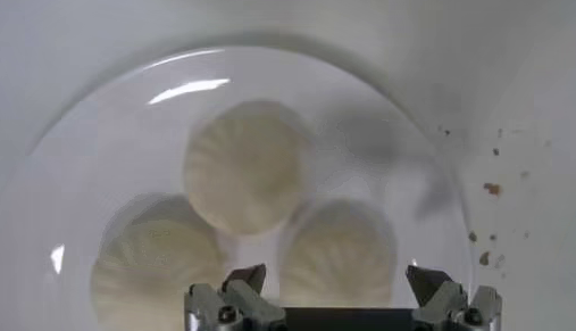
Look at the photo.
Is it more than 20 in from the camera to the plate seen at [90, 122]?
No
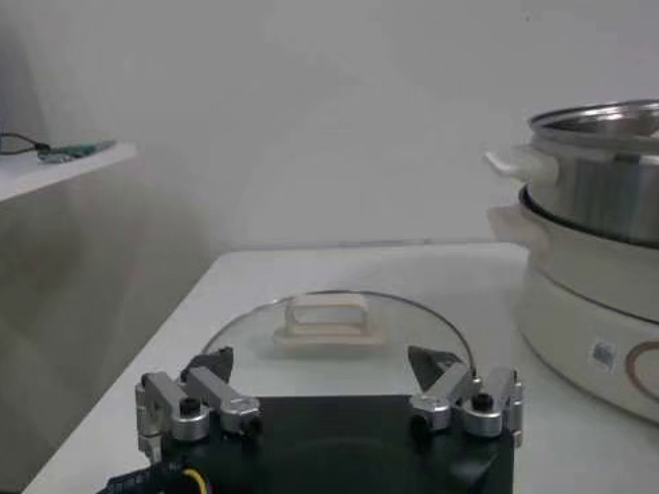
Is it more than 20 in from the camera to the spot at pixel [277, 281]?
Yes
